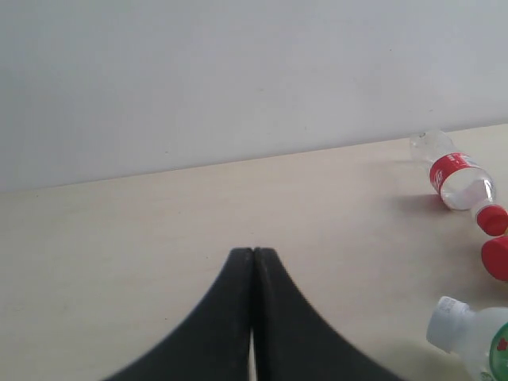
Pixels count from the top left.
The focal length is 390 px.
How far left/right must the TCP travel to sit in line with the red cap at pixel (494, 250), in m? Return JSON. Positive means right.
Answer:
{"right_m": 0.230}
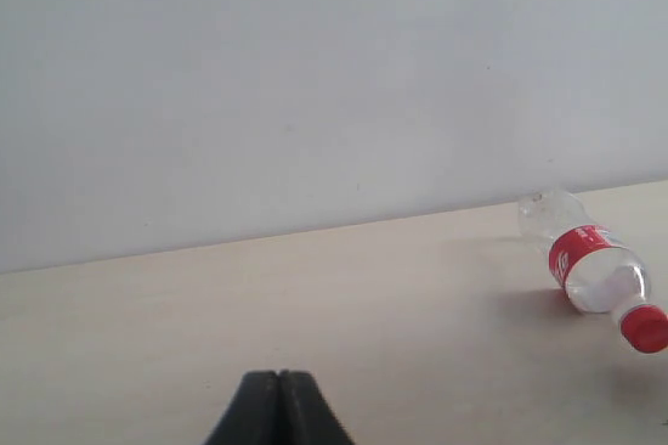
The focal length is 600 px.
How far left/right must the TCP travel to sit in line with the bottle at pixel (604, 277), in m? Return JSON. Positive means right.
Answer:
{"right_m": 0.256}
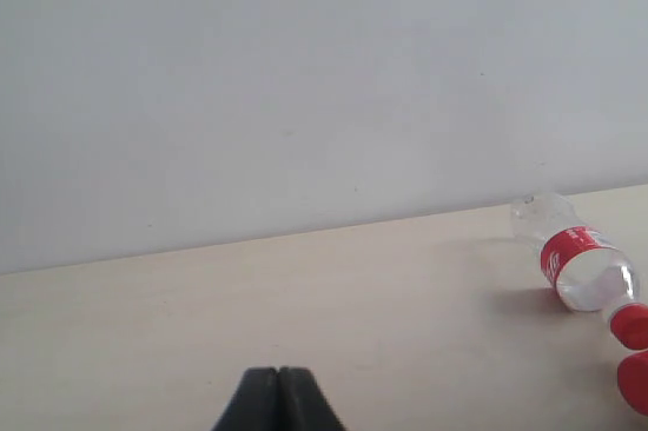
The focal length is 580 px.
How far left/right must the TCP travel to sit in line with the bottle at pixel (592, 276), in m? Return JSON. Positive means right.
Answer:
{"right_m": 0.255}
